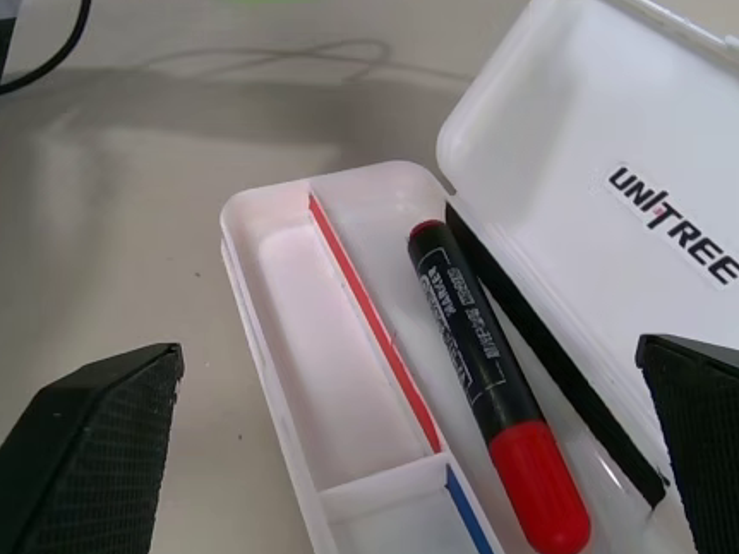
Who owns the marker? I can't tell from the photo who owns it.
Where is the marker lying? In the open white case
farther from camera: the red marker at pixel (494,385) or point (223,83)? point (223,83)
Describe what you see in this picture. An open white plastic case with a black and red marker inside sits on a pale surface, with dark gripper fingers at the left and right edges.
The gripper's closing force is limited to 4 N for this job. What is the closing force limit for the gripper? 4 N
